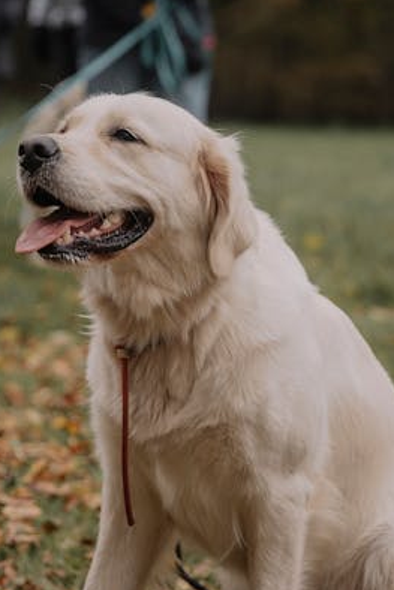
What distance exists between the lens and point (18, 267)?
7679 millimetres

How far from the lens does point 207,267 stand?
108 inches

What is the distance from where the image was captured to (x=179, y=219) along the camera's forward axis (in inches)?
107

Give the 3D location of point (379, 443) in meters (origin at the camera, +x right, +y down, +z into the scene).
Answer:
(0.45, 0.37, 3.00)

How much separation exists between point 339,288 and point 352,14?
80.4 ft

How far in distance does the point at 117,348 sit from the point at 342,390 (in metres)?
0.57

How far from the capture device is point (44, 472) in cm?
438

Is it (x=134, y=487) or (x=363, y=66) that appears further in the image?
(x=363, y=66)

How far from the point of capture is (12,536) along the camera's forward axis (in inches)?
150

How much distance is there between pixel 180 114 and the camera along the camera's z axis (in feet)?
9.15

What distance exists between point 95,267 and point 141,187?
8.8 inches

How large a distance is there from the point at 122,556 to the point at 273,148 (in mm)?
16126

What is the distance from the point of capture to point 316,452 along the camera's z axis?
283 cm

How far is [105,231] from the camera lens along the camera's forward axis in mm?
2716

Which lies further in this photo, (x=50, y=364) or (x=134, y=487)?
(x=50, y=364)

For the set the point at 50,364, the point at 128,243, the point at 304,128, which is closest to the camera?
the point at 128,243

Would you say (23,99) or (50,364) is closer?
(50,364)

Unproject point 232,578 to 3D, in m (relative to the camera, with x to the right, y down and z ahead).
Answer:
(0.09, 0.70, 3.05)

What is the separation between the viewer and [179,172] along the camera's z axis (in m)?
2.73

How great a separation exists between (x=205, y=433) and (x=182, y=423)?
6 centimetres

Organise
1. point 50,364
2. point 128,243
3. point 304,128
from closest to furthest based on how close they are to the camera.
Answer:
point 128,243
point 50,364
point 304,128

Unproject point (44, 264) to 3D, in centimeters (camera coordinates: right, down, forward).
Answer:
(-35, -7, 280)

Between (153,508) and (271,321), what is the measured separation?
584 millimetres
